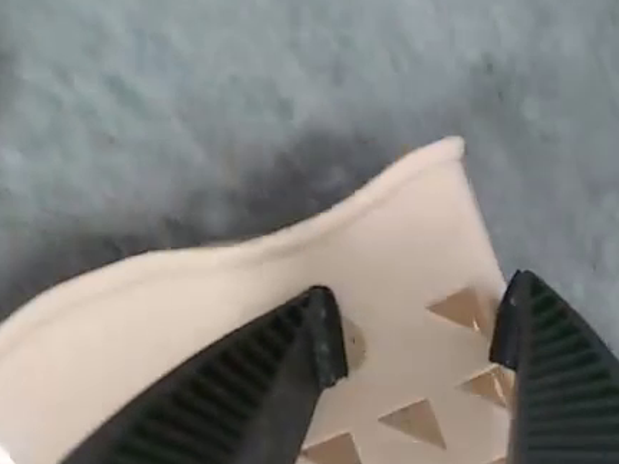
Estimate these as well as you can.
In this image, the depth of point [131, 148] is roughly 0.174 meters.
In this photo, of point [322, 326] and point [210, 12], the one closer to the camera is point [322, 326].
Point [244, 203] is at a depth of 0.183 meters.
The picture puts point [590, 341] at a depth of 0.109 meters.
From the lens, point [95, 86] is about 0.168 meters away.
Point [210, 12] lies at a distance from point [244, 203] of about 0.052 meters.
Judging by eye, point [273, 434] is 0.104 meters from the camera.
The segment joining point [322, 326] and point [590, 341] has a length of 0.048 meters.
